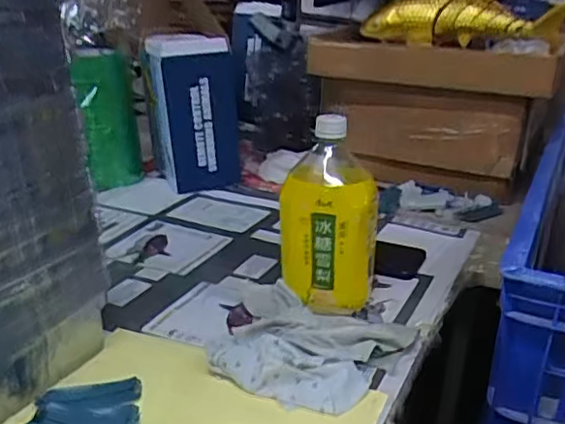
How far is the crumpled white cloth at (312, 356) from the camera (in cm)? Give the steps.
Opposite edges: (238, 304), (398, 360)
True size ≈ 16.6 cm
Apparent size = sqrt((398 - 238)^2 + (360 - 304)^2) = 170 px
Focal length ≈ 600 px
Distance = focal length * true size / apparent size = 600 * 16.6 / 170 = 58.6 cm
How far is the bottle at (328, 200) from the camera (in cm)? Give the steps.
Opposite edges: (328, 112), (328, 312)
True size ≈ 21.3 cm
Apparent size = 312 - 112 = 200 px
Distance = focal length * true size / apparent size = 600 * 21.3 / 200 = 63.9 cm
